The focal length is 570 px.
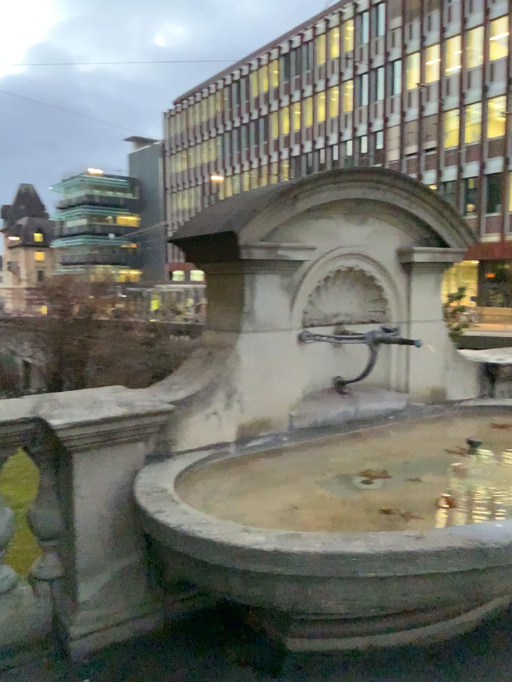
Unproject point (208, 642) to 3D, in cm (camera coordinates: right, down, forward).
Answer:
(-21, 138, 254)

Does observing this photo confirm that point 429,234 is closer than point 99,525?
No

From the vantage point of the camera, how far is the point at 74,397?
2.54 meters

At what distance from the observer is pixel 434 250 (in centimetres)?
356

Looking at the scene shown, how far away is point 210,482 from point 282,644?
0.78 m

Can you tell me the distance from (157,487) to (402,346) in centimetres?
195

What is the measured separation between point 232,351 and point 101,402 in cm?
70

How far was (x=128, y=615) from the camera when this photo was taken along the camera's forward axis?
2.57 metres

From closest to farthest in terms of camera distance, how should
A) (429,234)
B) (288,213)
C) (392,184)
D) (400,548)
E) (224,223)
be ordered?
1. (400,548)
2. (224,223)
3. (288,213)
4. (392,184)
5. (429,234)

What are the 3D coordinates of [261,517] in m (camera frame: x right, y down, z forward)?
(0.03, 0.97, 3.00)

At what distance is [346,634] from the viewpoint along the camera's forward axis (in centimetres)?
244

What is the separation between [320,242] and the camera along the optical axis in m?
3.15

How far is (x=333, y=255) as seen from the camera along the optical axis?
10.5 feet

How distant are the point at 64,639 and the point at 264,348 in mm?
1596

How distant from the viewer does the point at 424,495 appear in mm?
3758

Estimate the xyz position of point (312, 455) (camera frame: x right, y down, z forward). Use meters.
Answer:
(0.32, 0.69, 3.22)

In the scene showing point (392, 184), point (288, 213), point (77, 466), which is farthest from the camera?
point (392, 184)

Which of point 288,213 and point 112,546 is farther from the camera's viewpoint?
point 288,213

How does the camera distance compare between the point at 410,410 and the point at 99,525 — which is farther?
the point at 410,410

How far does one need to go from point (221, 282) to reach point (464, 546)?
5.47ft

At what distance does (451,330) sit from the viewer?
3770mm

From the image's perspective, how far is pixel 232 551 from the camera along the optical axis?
1802mm

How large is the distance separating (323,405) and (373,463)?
599mm
